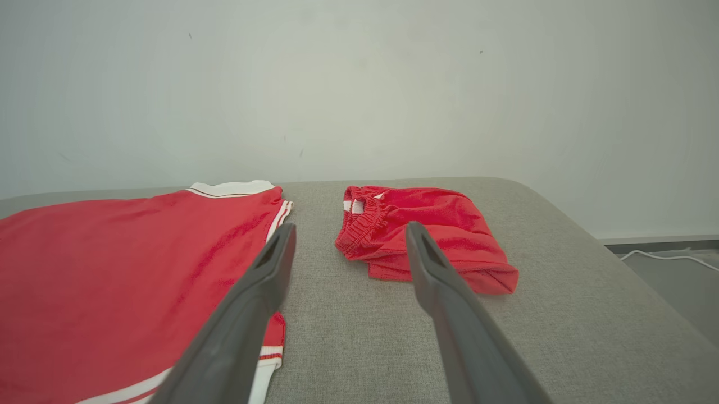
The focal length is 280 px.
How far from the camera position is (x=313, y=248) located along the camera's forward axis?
305mm

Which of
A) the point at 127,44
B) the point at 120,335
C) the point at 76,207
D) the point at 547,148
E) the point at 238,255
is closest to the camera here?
the point at 120,335

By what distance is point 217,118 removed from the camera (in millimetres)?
584

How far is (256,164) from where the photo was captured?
2.095 feet

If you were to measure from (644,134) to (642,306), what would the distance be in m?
0.616

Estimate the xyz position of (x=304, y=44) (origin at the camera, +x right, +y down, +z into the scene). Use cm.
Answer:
(-10.7, -30.1, 52.6)

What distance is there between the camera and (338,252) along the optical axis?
0.983ft

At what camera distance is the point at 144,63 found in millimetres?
529

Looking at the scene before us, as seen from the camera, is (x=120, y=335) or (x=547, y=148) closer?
(x=120, y=335)

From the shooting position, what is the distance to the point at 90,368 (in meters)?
0.195

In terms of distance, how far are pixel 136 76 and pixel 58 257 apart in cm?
41.9

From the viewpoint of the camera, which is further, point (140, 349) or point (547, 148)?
point (547, 148)

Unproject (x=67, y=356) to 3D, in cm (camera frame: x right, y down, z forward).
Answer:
(-23.0, 12.3, 20.1)

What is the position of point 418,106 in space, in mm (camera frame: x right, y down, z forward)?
(125, -200, 586)

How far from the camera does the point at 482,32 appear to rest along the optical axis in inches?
20.66

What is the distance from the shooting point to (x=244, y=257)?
0.286 m

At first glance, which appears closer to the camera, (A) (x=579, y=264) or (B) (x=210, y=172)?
(A) (x=579, y=264)

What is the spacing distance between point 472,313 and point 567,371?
8.43 inches

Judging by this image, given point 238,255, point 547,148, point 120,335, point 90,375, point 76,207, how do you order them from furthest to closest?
point 547,148
point 76,207
point 238,255
point 120,335
point 90,375

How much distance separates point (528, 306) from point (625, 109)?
64.7cm

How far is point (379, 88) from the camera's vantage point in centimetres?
56.8

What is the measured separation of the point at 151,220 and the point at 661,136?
3.499ft

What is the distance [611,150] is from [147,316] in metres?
0.932
